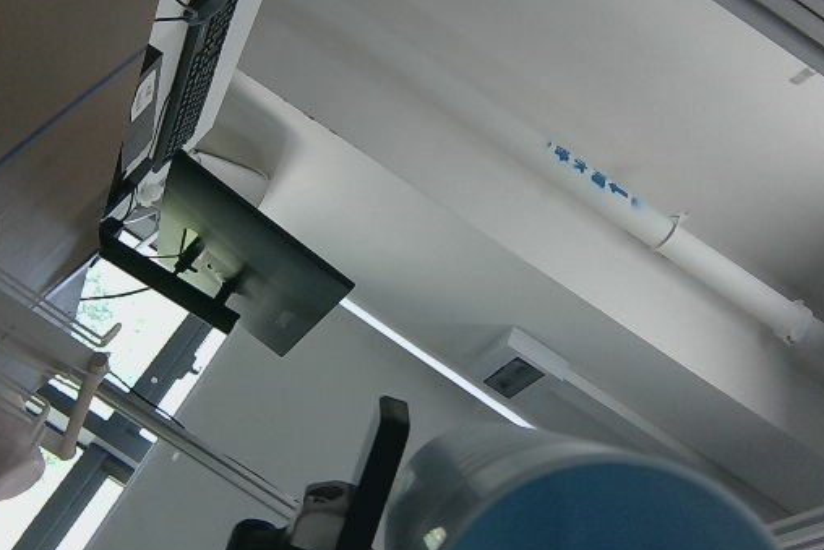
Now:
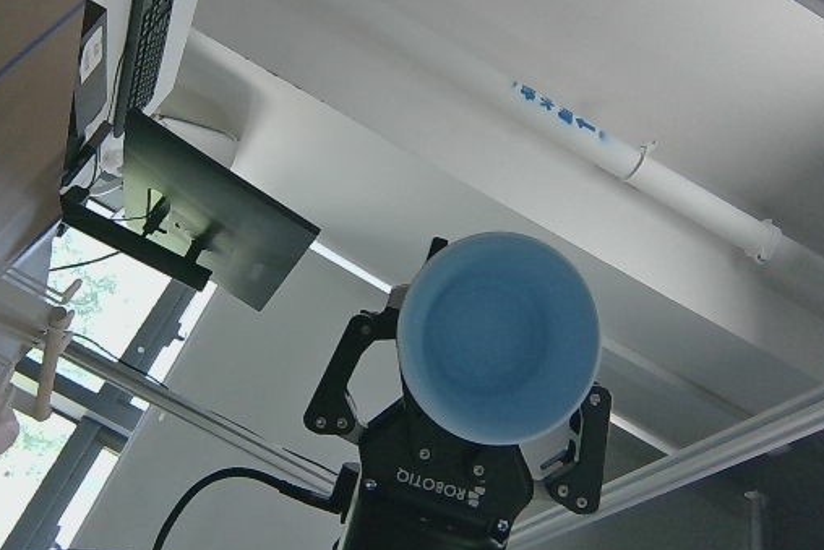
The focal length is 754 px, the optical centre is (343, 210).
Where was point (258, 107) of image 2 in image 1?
[292, 149]
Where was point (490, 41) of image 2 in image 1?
[527, 100]
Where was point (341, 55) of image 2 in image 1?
[378, 104]
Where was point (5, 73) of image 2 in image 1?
[65, 114]
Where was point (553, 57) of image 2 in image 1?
[589, 120]
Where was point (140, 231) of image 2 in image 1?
[172, 269]
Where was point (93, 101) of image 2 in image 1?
[139, 139]
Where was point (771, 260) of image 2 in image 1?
[800, 342]
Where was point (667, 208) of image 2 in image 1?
[696, 281]
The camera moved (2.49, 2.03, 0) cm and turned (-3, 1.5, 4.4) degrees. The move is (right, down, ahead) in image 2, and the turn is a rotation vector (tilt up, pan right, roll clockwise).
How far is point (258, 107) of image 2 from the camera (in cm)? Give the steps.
In image 1: (292, 149)
Lens distortion: small
With the camera's turn undone = (292, 149) rotated by (3, -1.5, -4.4) degrees = (266, 114)
Parallax in x = 266 - 258 = 8 px, too small to triangulate
Estimated depth ≈ 256.7 cm
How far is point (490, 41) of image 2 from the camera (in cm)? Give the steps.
In image 1: (527, 100)
Lens distortion: small
With the camera's turn undone = (527, 100) rotated by (3, -1.5, -4.4) degrees = (497, 47)
Parallax in x = 497 - 490 = 7 px, too small to triangulate
Estimated depth ≈ 285.4 cm
